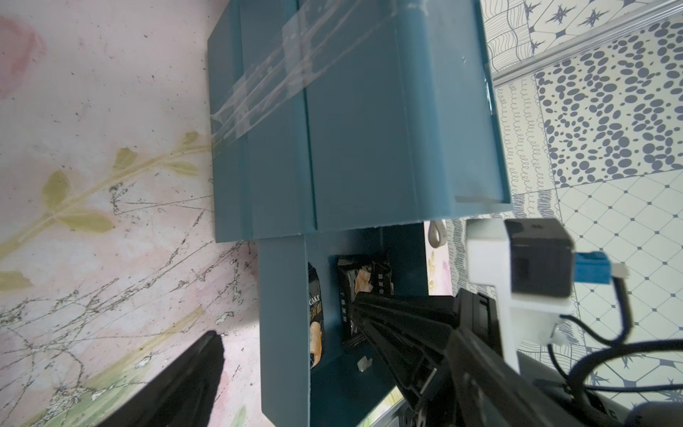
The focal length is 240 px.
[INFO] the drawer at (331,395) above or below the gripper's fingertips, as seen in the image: Below.
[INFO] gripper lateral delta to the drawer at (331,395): Left by 0.2 inches.
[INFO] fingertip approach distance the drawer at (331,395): 2.6 inches.
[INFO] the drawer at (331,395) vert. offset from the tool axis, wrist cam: Down by 6.5 inches.
